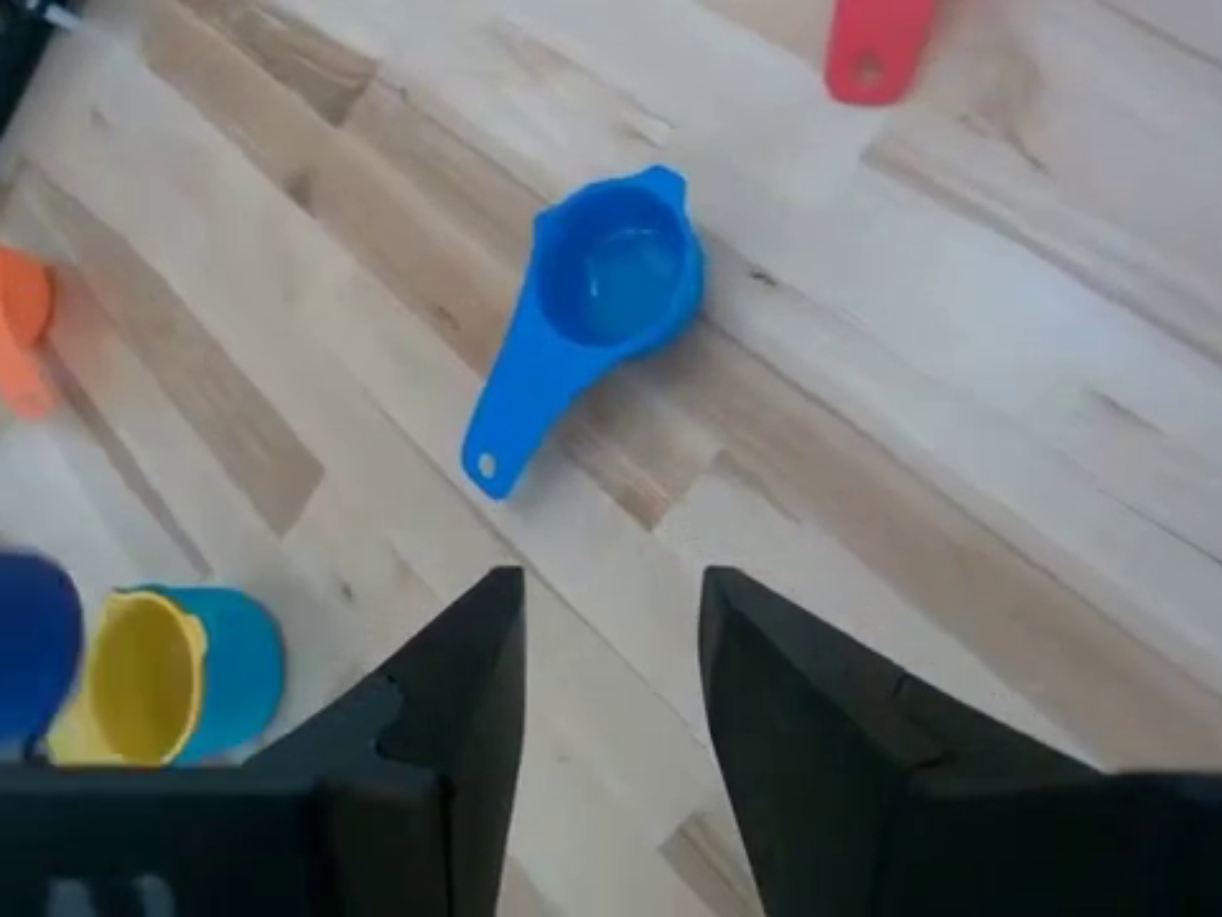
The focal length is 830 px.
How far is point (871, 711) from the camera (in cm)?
6.7
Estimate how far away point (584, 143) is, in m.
0.352
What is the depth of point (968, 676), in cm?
26.6
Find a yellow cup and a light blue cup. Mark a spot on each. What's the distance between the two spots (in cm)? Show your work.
Yellow cup: at (146, 676), depth: about 40.3 cm
Light blue cup: at (240, 627), depth: about 38.6 cm
Difference across the image: about 5.9 cm
Depth difference = 40.3 - 38.6 = 1.7 cm
Straight-line distance = sqrt(difference across the image^2 + depth difference^2) = sqrt(5.9^2 + 1.7^2) = 6.1 cm
